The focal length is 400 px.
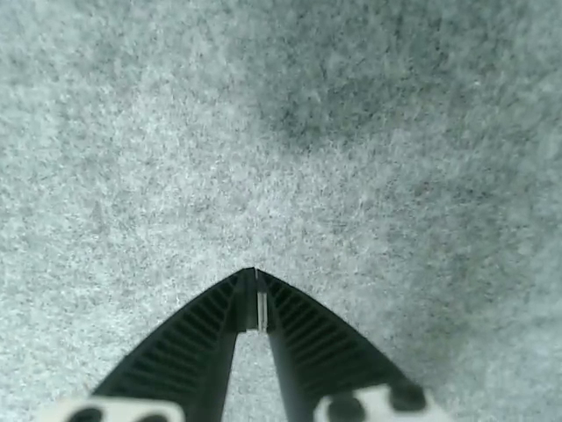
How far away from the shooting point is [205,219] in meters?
0.168

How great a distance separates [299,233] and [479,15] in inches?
4.08

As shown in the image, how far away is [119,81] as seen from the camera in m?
0.137

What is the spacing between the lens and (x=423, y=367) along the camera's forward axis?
0.222m

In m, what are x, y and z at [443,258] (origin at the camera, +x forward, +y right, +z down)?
(0.186, 0.076, 0.022)

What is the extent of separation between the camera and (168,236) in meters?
0.171

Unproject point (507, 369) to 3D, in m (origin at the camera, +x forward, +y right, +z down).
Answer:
(0.228, 0.131, 0.091)

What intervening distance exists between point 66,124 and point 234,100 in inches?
2.41

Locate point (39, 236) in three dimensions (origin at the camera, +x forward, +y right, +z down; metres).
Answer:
(0.168, -0.101, 0.011)

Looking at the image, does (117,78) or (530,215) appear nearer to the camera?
(117,78)

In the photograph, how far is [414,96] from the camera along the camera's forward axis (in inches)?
5.73

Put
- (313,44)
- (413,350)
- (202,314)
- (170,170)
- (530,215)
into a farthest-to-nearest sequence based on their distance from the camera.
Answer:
(413,350), (530,215), (170,170), (313,44), (202,314)

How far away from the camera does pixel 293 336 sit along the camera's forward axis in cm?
9.8

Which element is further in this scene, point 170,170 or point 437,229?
point 437,229

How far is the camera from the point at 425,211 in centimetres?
17.2

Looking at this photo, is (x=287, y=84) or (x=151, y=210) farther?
(x=151, y=210)

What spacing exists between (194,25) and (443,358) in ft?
0.672

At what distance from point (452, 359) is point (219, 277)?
0.139 m

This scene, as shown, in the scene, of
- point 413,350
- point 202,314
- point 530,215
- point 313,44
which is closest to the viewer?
point 202,314

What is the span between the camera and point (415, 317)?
0.669 feet

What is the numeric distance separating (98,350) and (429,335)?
172 mm

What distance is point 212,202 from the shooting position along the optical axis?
0.164 meters

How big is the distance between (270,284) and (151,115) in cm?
7.5
